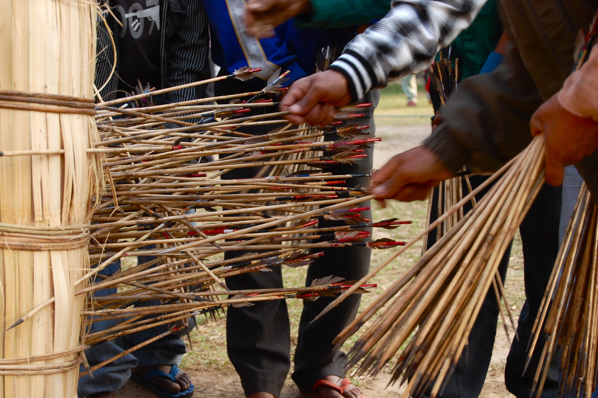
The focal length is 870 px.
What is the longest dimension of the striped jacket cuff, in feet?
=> 0.3 ft
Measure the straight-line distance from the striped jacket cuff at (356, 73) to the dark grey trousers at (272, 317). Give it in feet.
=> 2.4 ft
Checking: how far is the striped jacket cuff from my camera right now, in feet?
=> 5.2 ft
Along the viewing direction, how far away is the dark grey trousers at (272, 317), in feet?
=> 6.9 ft
